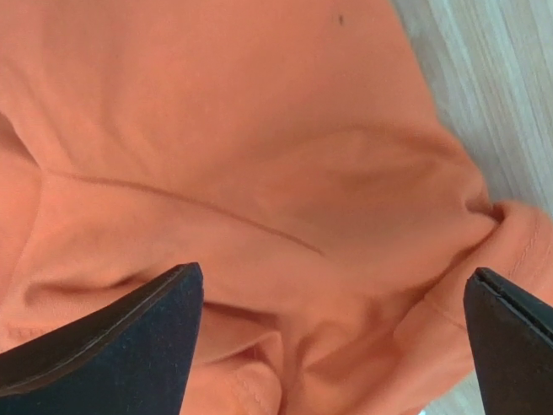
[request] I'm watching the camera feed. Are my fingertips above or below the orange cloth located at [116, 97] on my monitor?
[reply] Below
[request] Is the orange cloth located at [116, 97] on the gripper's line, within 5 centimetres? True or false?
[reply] False
